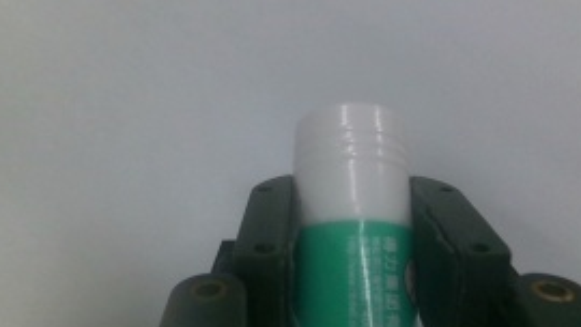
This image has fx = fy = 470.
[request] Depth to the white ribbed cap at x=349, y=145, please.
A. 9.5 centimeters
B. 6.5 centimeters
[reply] A.
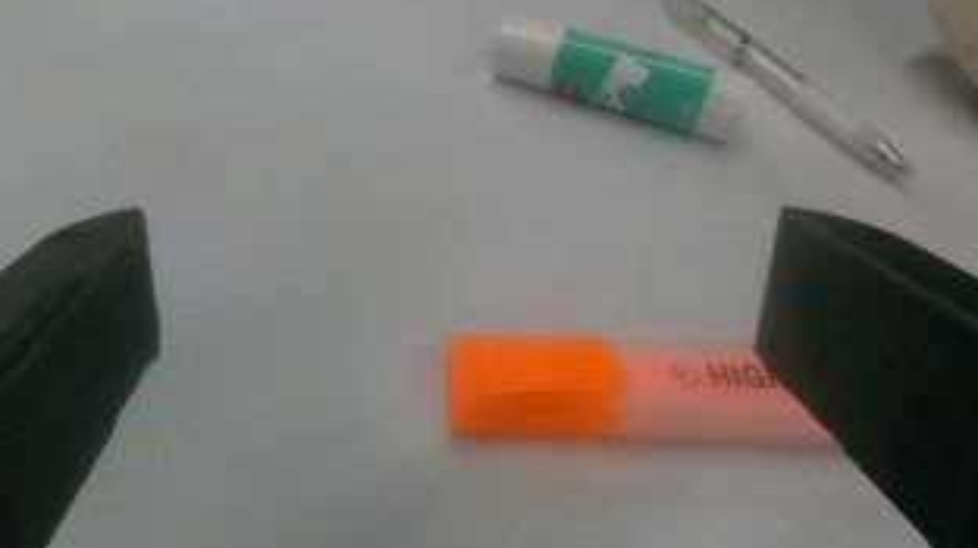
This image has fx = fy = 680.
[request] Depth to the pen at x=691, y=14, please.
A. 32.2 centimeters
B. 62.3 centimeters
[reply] A.
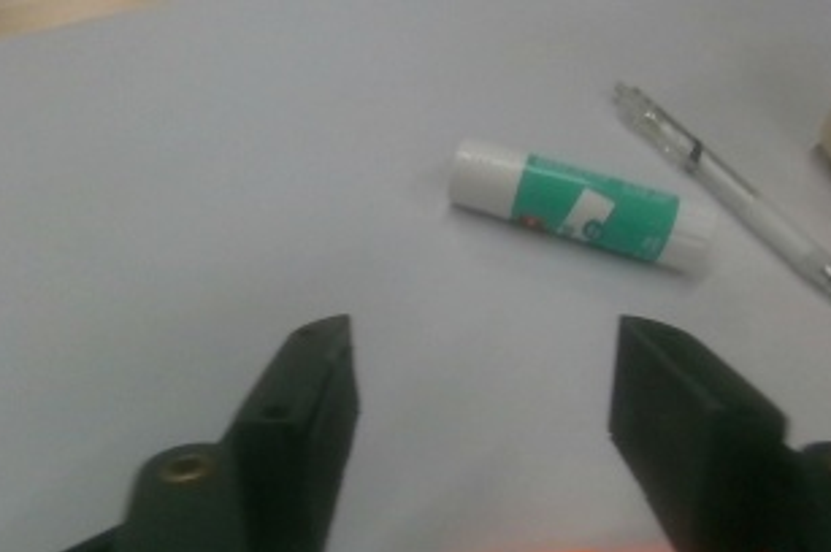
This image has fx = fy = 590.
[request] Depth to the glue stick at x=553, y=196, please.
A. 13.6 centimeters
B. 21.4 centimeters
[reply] B.
